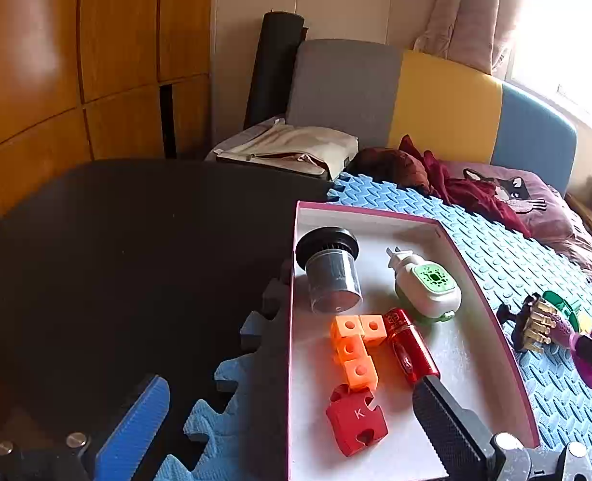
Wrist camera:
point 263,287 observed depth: 285 mm.
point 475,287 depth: 264 mm.
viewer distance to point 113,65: 729 mm.
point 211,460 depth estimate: 142 mm.
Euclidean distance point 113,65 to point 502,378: 1195 mm.
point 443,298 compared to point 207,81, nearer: Point 443,298.
